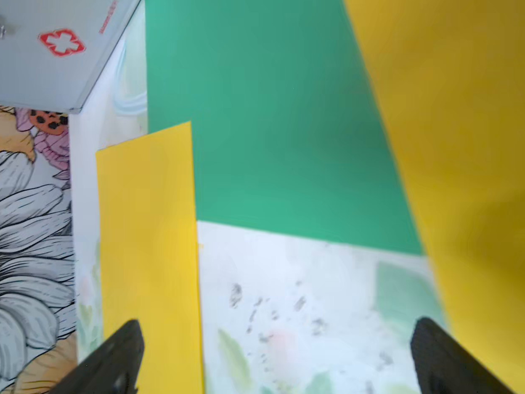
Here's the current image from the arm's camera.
With respect to the gripper tips, the lateral displacement of the yellow sheet near column 148, row 237 is 0.130 m to the left.
Projected onto the approach axis, the distance from the fingertips to the yellow sheet near column 148, row 237 comes to 0.160 m.
